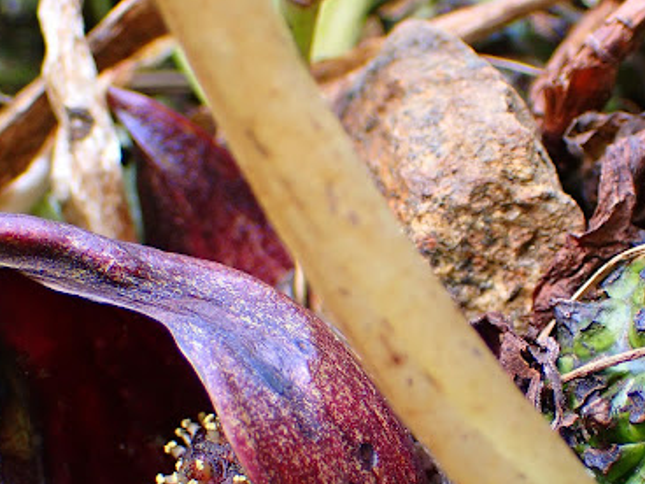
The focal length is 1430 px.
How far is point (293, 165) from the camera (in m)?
0.082
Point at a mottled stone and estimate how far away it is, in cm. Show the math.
Pixel: (460, 169)
Opposite edges: (389, 35), (526, 316)
Size in pixels = √((526 − 389)² + (316 − 35)²) = 313 px
Actual size ≈ 2.9 cm
Distance from the camera = focal length × actual size ÷ size in pixels = 1430 × 2.9 ÷ 313 = 13.2 cm
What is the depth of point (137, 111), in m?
0.142
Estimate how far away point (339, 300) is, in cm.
8.4
